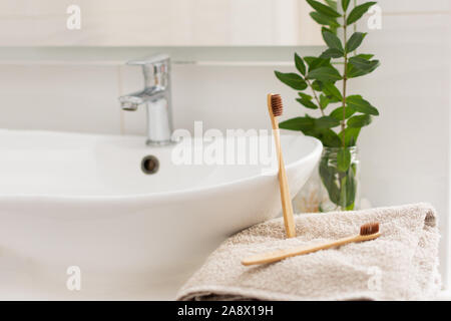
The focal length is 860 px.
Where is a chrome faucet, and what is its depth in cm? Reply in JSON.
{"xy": [153, 98], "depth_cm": 143.7}
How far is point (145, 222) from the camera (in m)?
1.082
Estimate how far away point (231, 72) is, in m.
1.529
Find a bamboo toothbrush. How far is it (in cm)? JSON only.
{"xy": [282, 175], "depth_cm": 115.2}
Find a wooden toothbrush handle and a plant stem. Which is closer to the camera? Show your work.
Wooden toothbrush handle: pixel (303, 250), depth ~ 106.0 cm
Plant stem: pixel (344, 82), depth ~ 136.8 cm
Comparison: 106.0 < 136.8
Answer: wooden toothbrush handle
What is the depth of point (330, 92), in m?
1.396
